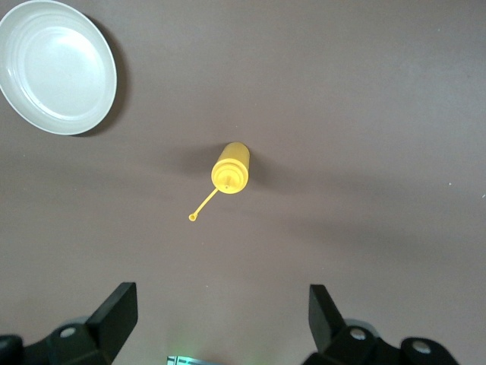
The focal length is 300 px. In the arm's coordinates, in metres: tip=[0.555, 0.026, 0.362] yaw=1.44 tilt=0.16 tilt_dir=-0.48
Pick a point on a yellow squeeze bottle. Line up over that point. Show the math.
Yellow squeeze bottle: pixel (230, 170)
Going straight down, the gripper lands at: (243, 186)
Offset right in the picture ≈ -0.015 m
Offset up in the picture ≈ 0.021 m
Picture right, in the arm's axes = (cos(yaw), sin(yaw)) = (cos(1.44), sin(1.44)) = (0.130, 0.991)
Picture up, in the arm's axes = (-sin(yaw), cos(yaw)) = (-0.991, 0.130)
Move = offset right · picture right + offset up · picture up = -0.015 · (0.130, 0.991) + 0.021 · (-0.991, 0.130) = (-0.023, -0.012) m
Goal = tip + move = (0.555, 0.026) + (-0.023, -0.012) = (0.532, 0.014) m
Distance to move = √((-0.023)² + (-0.012)²) = 0.026 m
Lined up before moving (within 0.02 m)? 0.026 ≥ 0.02, so no
